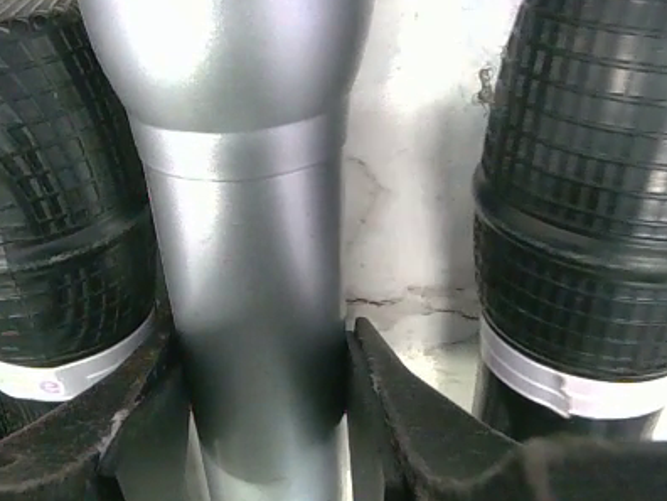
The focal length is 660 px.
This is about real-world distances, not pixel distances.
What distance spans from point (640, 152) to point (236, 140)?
5.5 centimetres

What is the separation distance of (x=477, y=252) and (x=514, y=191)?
17mm

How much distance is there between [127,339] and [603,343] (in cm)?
8.4

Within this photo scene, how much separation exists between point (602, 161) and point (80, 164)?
7.7 cm

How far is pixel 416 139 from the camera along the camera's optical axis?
135mm

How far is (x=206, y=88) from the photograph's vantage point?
8.8 centimetres

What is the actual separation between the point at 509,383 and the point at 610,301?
2.8 cm

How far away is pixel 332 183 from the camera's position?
10.8 cm

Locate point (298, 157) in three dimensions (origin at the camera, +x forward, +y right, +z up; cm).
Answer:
(9.9, -0.5, 1.4)

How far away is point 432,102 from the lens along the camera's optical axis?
5.15 inches

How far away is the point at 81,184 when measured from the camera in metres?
0.10

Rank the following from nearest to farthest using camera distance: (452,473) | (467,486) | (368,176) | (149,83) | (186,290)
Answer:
1. (467,486)
2. (452,473)
3. (149,83)
4. (186,290)
5. (368,176)

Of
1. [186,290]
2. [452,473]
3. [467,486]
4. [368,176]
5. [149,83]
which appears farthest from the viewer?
[368,176]

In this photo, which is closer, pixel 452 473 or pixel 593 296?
pixel 452 473

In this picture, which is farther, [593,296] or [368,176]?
[368,176]

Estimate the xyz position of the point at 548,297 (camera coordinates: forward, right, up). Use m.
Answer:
(0.102, 0.033, -0.007)

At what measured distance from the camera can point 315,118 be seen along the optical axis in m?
0.10

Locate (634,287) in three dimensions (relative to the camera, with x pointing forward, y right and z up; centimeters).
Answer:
(9.5, 4.2, -0.5)

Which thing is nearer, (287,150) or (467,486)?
(467,486)

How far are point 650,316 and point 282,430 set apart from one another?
0.225 feet

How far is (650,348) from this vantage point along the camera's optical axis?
0.333 ft

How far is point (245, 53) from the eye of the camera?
85 millimetres

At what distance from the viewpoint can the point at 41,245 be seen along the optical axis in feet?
0.35
